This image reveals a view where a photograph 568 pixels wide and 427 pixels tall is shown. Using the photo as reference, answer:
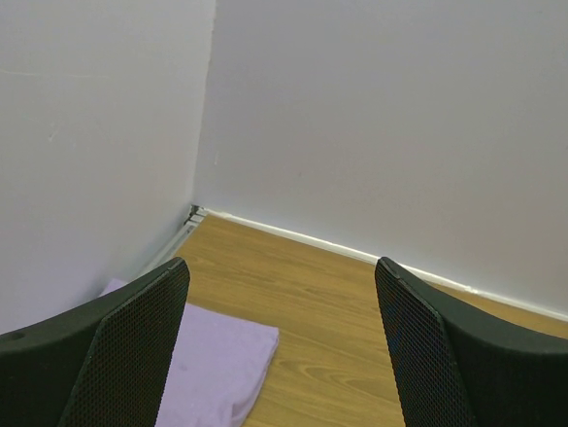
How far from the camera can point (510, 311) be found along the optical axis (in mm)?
736

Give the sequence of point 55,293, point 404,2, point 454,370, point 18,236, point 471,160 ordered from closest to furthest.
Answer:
point 454,370, point 18,236, point 55,293, point 404,2, point 471,160

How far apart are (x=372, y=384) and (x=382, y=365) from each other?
4.3 cm

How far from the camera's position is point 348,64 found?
0.66 metres

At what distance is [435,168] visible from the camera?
70.3cm

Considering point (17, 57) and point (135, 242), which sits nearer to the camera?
point (17, 57)

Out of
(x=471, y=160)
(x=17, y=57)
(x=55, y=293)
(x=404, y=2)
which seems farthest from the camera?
(x=471, y=160)

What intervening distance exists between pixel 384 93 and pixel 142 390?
2.139 feet

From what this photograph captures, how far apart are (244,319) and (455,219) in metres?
0.47

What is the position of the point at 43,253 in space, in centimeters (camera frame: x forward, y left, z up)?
(39.5, 24.7, -4.1)

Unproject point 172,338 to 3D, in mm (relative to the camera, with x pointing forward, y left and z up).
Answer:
(133, 39, -43)

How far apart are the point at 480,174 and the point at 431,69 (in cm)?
21.3

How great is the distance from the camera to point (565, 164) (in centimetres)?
65.4

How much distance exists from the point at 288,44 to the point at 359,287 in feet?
1.47

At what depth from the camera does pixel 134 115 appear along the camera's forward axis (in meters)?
0.50

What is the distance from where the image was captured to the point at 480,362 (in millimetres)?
65

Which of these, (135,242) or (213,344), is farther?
(135,242)

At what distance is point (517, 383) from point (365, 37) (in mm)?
668

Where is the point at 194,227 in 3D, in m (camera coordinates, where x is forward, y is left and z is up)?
(0.774, 0.180, -0.028)

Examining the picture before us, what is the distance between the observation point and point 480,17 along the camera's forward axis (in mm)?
587

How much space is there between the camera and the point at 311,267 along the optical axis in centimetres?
70.9

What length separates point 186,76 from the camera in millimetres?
623

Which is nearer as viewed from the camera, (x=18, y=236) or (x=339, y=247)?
(x=18, y=236)
